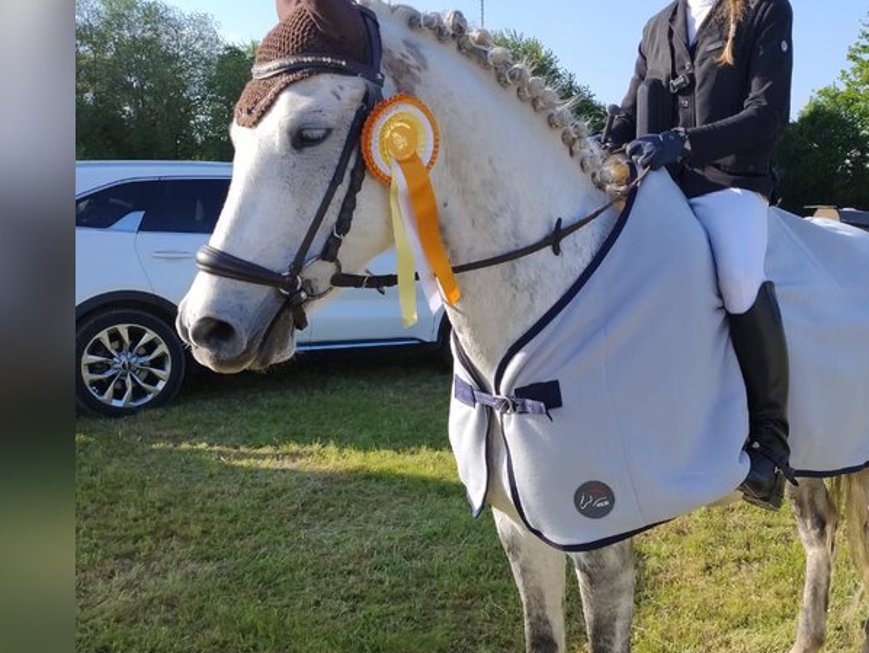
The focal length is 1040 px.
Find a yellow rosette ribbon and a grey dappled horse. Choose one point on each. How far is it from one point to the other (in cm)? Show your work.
Yellow rosette ribbon: at (410, 197), depth ≈ 180.1 cm
Grey dappled horse: at (500, 297), depth ≈ 195.1 cm
Offset in the image plane ≈ 22.1 cm
Depth offset = 195.1 - 180.1 = 15.0 cm
Total distance = √(offset in the image plane² + depth offset²) = √(22.1² + 15.0²) = 26.7 cm
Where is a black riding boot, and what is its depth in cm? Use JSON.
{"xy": [763, 394], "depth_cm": 223.9}
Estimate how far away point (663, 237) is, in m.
2.099
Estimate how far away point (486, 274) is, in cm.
193.8
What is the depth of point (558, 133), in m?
2.044
